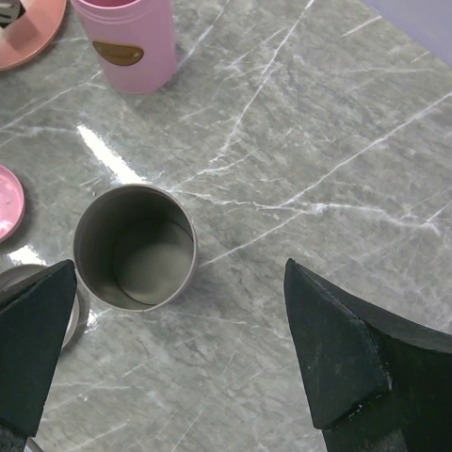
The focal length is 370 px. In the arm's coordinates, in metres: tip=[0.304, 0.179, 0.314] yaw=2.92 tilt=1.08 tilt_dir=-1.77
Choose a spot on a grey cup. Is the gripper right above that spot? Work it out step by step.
Grey cup: at (137, 245)
Going straight down, the gripper lands at: (197, 289)
Gap right in the image ≈ -0.074 m
Gap up in the image ≈ 0.053 m
Image right, in the arm's axes = (cos(yaw), sin(yaw)) = (cos(2.92), sin(2.92)) = (-0.976, 0.220)
Image up, in the arm's axes = (-sin(yaw), cos(yaw)) = (-0.220, -0.976)
Move = gap right * image right + gap up * image up = -0.074 * (-0.976, 0.220) + 0.053 * (-0.220, -0.976) = (0.061, -0.068) m
Target = tip + move = (0.304, 0.179) + (0.061, -0.068) = (0.365, 0.111) m
Length of the move = sqrt(0.061^2 + (-0.068)^2) = 0.091 m
Lined up (within 0.02 m)? 0.091 >= 0.02, so no
